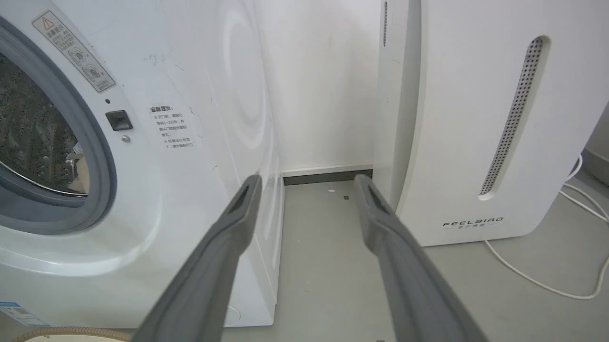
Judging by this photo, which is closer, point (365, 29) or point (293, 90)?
point (365, 29)

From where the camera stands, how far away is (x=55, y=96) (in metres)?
0.238

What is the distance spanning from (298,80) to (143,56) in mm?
567

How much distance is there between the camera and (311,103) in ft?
2.510

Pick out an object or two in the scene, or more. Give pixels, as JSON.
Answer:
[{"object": "white cable", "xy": [538, 283]}]

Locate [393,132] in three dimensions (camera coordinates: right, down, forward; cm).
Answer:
(18.7, -7.6, 49.0)

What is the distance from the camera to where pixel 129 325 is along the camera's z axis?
1.584ft

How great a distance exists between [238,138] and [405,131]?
32.0 centimetres

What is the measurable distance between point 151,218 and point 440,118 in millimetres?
483

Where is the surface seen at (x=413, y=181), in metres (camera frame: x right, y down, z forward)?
(0.224, 0.026, 0.476)

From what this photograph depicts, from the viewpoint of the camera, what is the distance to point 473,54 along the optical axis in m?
0.346

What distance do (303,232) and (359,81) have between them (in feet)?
1.635

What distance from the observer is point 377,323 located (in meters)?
0.488

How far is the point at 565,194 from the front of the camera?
700mm

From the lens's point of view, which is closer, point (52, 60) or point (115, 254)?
point (52, 60)

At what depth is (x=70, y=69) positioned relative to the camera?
0.227 m

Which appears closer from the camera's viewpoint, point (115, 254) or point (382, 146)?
point (115, 254)

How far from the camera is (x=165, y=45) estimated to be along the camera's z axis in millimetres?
201
